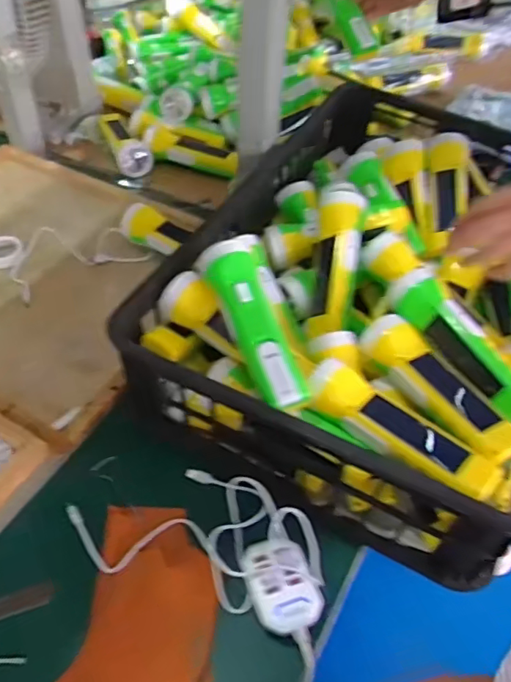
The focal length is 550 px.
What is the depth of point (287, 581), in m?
0.462
